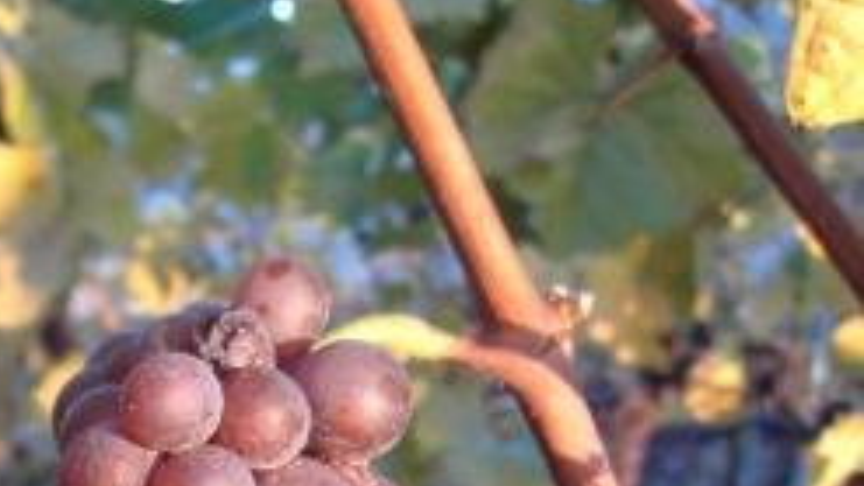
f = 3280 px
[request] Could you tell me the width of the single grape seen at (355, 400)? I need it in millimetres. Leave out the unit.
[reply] 16
